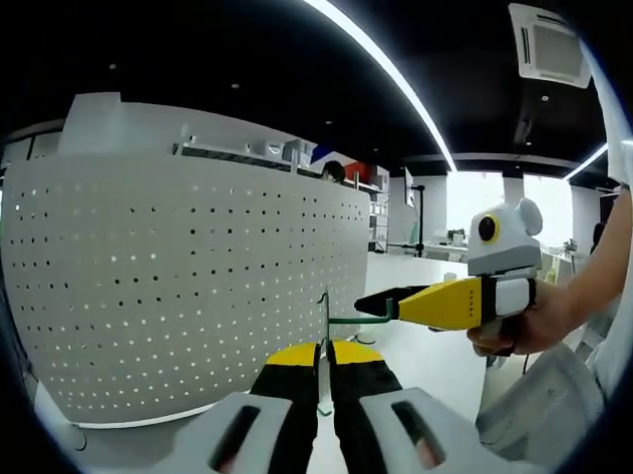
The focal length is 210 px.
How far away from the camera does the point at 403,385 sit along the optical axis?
30.7cm

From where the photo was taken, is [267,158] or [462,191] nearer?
[267,158]

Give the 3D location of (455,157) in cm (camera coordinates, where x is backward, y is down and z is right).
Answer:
(-403.7, -193.4, 332.8)

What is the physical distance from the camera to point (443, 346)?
0.421m

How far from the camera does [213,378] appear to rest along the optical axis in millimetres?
238

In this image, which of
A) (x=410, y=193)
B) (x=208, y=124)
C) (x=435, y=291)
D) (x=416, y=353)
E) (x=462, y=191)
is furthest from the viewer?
(x=462, y=191)

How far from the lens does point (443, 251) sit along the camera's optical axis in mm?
3029

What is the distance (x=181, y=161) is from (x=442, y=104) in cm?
355.7

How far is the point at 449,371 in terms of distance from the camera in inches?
12.57

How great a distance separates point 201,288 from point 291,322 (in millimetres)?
175

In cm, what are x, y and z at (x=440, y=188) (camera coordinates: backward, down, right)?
(-471.5, -126.7, 320.2)

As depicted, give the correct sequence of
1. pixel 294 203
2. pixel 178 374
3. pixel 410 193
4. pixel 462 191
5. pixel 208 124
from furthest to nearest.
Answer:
pixel 462 191 → pixel 208 124 → pixel 410 193 → pixel 294 203 → pixel 178 374

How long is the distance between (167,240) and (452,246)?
396.7cm

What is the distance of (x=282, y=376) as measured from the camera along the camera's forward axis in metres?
0.068

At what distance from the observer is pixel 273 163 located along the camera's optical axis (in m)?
2.693

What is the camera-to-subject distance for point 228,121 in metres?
2.468

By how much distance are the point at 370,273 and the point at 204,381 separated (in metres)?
1.127

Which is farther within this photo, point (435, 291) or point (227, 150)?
point (227, 150)

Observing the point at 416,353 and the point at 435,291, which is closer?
the point at 435,291

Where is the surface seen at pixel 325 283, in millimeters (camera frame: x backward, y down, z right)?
(-406, 90, 17)

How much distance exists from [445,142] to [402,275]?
3363mm

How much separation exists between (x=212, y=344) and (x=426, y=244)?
3.781m

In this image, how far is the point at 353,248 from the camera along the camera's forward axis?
467 millimetres
